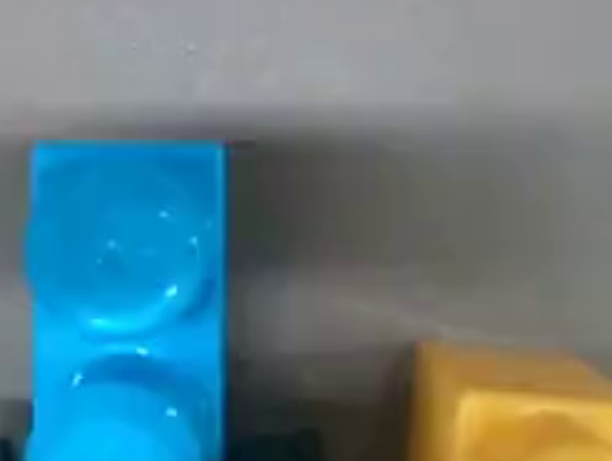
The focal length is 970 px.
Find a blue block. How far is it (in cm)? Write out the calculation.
Pixel: (130, 215)
Edges: (28, 448), (222, 450)
Size in the image = √((222 − 28)² + (450 − 448)²) = 194 px
True size ≈ 2.9 cm
Distance from the camera = focal length × true size / size in the image = 970 × 2.9 / 194 = 14.5 cm
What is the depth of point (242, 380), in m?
0.19
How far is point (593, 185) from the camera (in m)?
0.19
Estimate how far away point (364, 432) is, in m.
0.19
